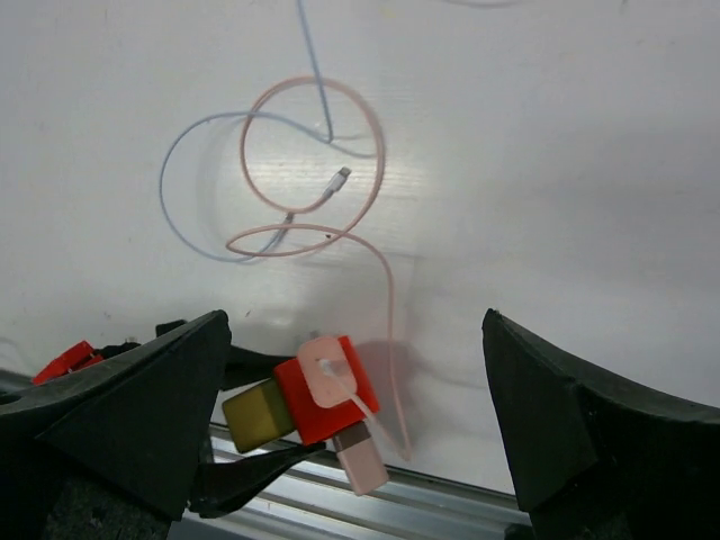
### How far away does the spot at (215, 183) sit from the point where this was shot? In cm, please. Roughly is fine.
40 cm

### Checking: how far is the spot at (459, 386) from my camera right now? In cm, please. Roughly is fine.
35 cm

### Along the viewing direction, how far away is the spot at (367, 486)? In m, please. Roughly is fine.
0.30 m

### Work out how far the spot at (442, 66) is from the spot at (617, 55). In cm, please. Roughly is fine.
12 cm

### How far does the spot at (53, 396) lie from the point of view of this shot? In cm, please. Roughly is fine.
8 cm

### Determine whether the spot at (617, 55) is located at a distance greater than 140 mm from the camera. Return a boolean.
true

